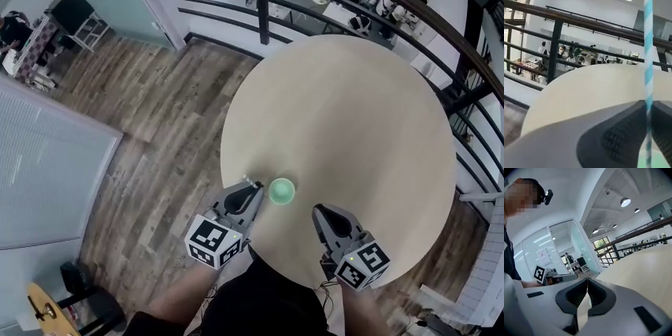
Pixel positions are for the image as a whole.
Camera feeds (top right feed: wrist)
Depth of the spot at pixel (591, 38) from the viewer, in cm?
628.2 centimeters
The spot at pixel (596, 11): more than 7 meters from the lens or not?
no
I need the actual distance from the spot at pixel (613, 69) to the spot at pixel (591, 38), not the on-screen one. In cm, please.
602.3 centimeters
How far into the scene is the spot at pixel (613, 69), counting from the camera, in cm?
70.2 centimeters
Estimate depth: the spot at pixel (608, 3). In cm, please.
521.7 centimeters
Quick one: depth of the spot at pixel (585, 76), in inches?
22.7 inches
